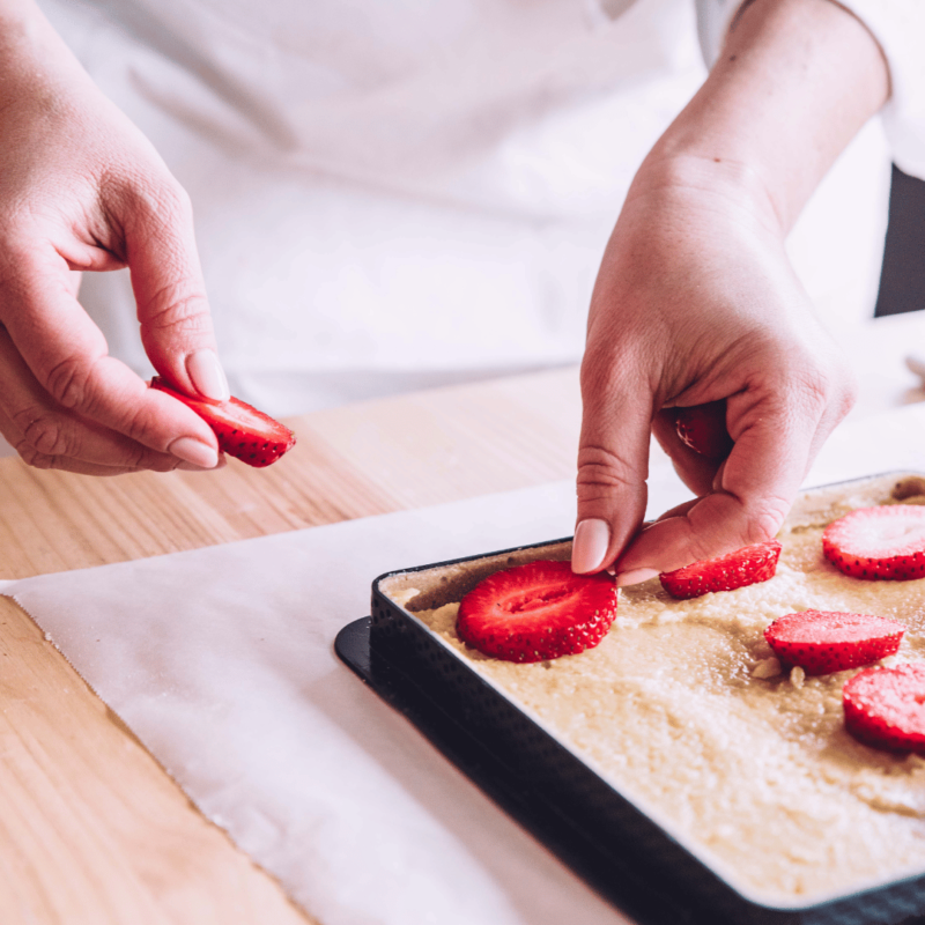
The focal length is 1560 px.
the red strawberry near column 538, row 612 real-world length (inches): 1.9
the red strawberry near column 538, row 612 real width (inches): 1.1
